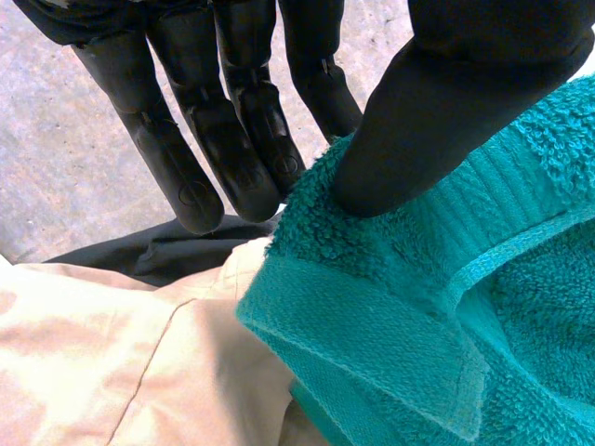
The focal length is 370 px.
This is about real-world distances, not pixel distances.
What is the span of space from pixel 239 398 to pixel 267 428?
21 mm

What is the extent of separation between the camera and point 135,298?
19.1 cm

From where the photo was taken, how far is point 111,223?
0.573 m

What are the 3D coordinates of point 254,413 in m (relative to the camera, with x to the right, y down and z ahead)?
(-0.022, 0.093, 0.180)

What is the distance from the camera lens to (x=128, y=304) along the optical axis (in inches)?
7.40

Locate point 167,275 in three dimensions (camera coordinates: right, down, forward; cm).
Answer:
(-11.1, 4.2, 31.0)

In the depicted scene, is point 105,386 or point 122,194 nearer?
point 105,386

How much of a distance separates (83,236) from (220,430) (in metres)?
0.511

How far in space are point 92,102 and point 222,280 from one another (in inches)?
15.68

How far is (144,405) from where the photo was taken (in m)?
0.168

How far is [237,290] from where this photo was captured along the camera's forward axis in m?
0.256

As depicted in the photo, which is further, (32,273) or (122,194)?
(122,194)

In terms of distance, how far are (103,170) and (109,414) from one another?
46.4 cm

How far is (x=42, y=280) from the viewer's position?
210 millimetres

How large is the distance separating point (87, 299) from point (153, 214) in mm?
418

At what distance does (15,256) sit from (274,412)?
1.815 ft

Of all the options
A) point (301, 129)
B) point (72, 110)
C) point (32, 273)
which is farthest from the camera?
point (301, 129)

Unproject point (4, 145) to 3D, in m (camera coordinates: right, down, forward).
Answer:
(-0.407, -0.112, 0.500)

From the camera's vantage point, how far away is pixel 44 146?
514 millimetres

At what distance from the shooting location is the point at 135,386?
0.171 m

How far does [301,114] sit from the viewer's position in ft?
1.994

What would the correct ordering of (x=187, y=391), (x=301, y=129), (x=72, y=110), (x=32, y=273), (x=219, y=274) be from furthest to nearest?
(x=301, y=129) > (x=72, y=110) > (x=219, y=274) > (x=32, y=273) > (x=187, y=391)

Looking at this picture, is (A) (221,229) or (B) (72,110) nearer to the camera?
(A) (221,229)
